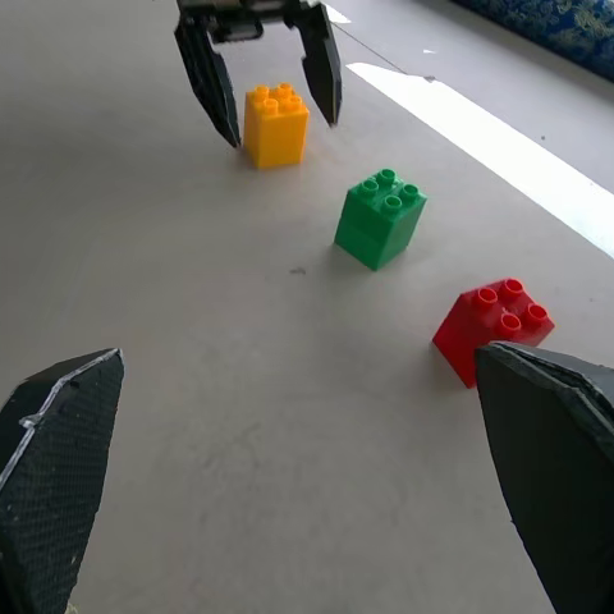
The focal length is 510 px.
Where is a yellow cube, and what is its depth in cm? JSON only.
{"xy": [278, 115], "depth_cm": 29.7}
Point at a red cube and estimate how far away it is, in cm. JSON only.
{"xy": [496, 312], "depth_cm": 21.3}
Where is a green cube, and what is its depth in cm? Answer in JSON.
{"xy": [383, 207], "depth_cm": 25.0}
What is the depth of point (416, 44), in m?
0.449
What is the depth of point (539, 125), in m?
0.384
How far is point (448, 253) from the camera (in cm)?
28.1
